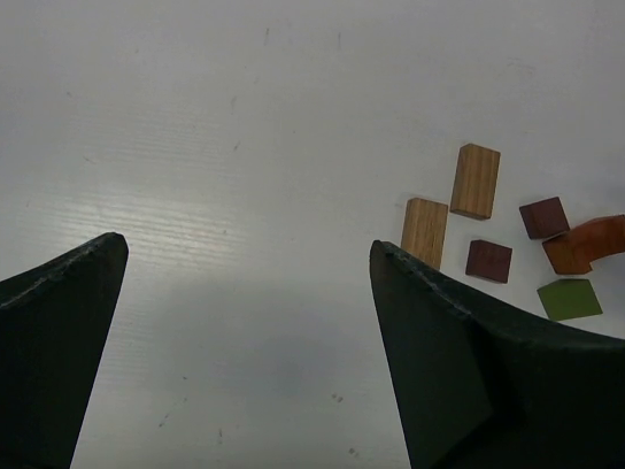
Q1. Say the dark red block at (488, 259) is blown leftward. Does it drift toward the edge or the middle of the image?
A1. the middle

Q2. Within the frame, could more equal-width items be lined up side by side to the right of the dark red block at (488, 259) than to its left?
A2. no

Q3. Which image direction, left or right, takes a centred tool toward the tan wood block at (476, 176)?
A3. right

